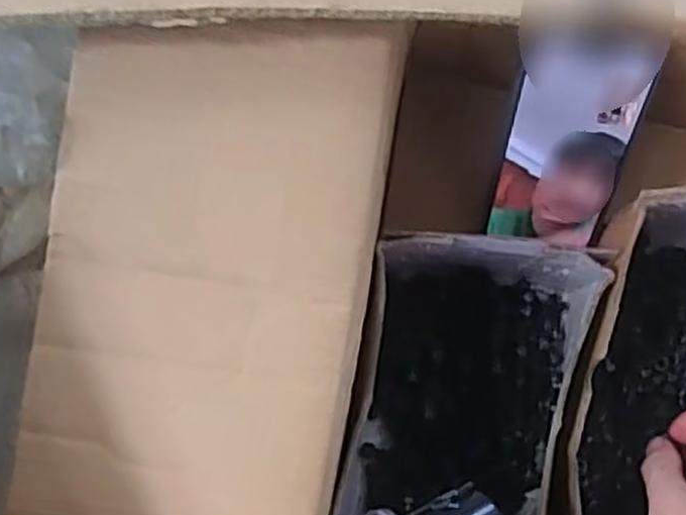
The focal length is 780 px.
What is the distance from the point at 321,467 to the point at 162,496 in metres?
0.071

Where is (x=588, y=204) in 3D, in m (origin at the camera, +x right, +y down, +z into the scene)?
(0.147, -0.031, 0.457)

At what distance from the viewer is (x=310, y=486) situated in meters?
0.356

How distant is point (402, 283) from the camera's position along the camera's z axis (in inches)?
19.19

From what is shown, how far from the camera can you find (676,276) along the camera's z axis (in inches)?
18.23

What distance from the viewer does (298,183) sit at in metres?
0.365

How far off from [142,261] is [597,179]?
251 millimetres

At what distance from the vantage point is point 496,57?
42.8 cm

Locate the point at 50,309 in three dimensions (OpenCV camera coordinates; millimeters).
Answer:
(-126, 25, 375)

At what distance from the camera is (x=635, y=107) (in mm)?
410

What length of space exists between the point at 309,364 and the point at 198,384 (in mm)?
49

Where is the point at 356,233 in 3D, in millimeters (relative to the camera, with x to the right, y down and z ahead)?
(8, -10, 366)

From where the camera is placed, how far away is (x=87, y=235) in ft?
1.220

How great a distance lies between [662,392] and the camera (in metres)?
0.460

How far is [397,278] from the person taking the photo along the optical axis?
0.488 meters
